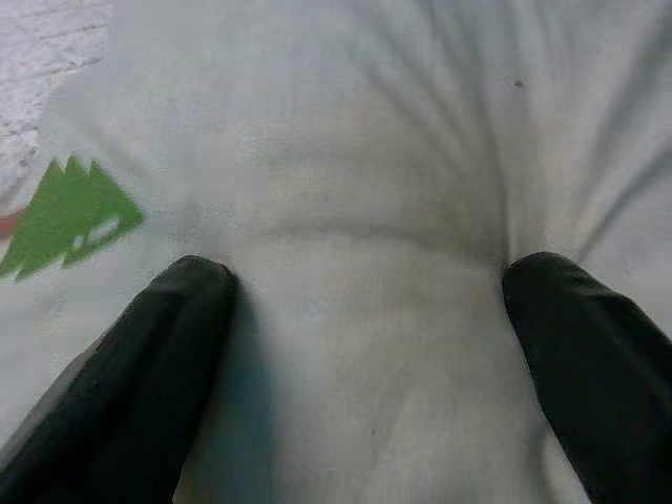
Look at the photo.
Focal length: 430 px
**Give the 3D distance separating the point at 615,274 and the point at 463,324.**
~39 mm

**Depth to the point at 615,274, please.**
~98 mm

**Is it the point at 415,69 or the point at 632,350 that's farther from the camera?**
the point at 415,69

**Need to know if the point at 471,92 is further from the camera than the point at 463,324. Return a boolean.**
true

**How far back from the lens is the point at 589,406?**
~70 mm

**The point at 396,310 — depth?**
~88 mm

